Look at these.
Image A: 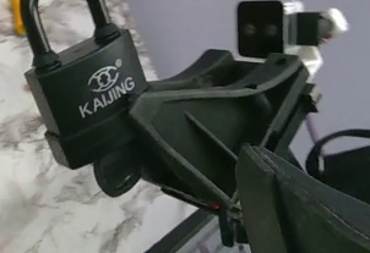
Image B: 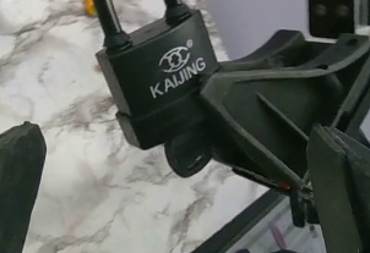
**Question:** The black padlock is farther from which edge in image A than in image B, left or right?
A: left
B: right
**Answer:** B

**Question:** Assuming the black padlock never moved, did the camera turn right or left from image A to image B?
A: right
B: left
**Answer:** B

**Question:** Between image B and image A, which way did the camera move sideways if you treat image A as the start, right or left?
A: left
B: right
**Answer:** A

